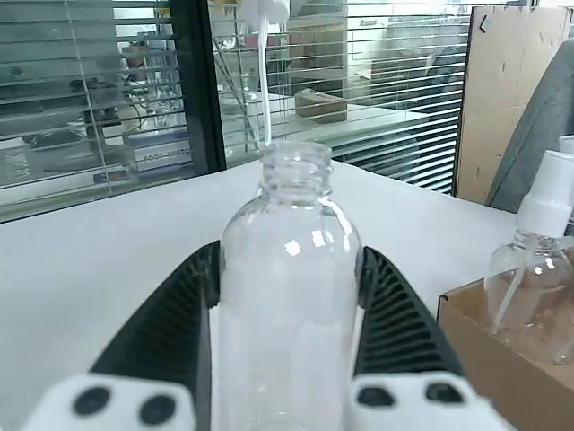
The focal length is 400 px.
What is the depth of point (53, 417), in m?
0.068
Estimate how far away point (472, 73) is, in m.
0.907
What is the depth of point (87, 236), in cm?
50.8
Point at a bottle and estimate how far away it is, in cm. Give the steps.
Pixel: (291, 251)
Endpoints: (220, 285), (357, 289)
Size in pixels = sqrt((357 - 220)^2 + (289 - 285)^2) = 137 px
True size ≈ 4.2 cm
Depth = focal length * true size / size in pixels = 400 * 4.2 / 137 = 12.3 cm
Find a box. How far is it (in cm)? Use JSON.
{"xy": [531, 392], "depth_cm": 22.6}
